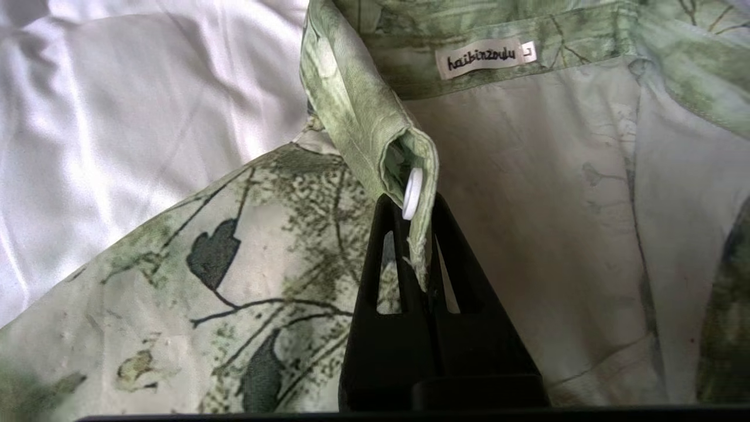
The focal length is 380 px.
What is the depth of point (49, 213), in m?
0.145
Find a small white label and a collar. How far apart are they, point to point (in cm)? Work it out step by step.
Small white label: pixel (486, 57), depth: about 19.8 cm
Collar: pixel (358, 111), depth: about 13.3 cm
Gap in the image plane: about 7.9 cm
Depth gap = 19.8 - 13.3 = 6.5 cm
Total distance = sqrt(gap in the image plane^2 + depth gap^2) = sqrt(7.9^2 + 6.5^2) = 10.2 cm
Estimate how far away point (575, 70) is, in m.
0.206
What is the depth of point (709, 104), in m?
0.188
